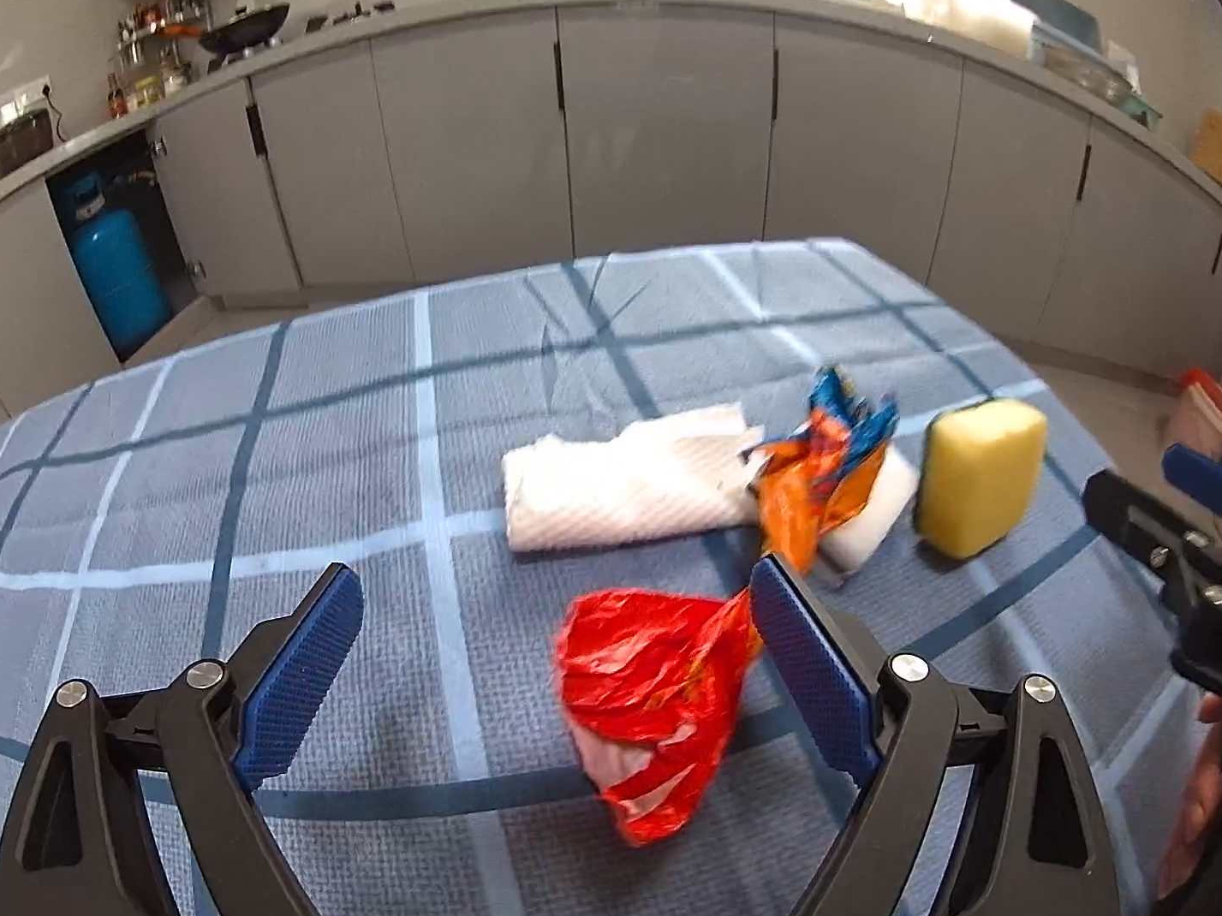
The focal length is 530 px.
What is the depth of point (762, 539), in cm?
19.2
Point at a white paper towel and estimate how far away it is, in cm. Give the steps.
Position in the image: (627, 484)
Endpoints: (626, 427), (645, 541)
Span in the image = √((645 − 626)² + (541 − 427)²) = 116 px
Real span ≈ 4.6 cm
Distance from the camera = focal length × real span ÷ span in the image = 530 × 4.6 ÷ 116 = 21.0 cm
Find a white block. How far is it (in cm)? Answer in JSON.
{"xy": [875, 510], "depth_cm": 16.2}
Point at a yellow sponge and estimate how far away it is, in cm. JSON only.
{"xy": [982, 480], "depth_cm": 14.4}
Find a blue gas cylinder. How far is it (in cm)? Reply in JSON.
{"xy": [117, 270], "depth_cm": 117.4}
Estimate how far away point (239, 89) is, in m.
0.99
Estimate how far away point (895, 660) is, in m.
0.07
